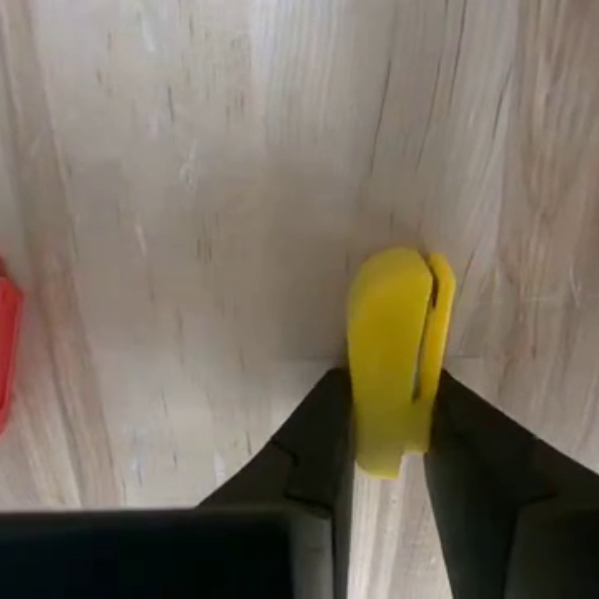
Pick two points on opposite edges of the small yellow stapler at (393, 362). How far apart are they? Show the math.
Actual span ≈ 1.6 cm
Edges: (347, 355), (439, 370)
Span in the image = √((439 - 347)² + (370 - 355)²) = 93 px
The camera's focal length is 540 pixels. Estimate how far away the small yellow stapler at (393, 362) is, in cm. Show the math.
Distance from the camera = focal length · actual span / span in the image = 540 · 1.6 / 93 = 9.3 cm
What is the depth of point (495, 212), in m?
0.09
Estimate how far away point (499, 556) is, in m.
0.06
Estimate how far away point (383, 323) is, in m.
0.09
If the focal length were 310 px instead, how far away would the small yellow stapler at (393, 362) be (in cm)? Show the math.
Distance from the camera = focal length · actual span / span in the image = 310 · 1.6 / 93 = 5.3 cm
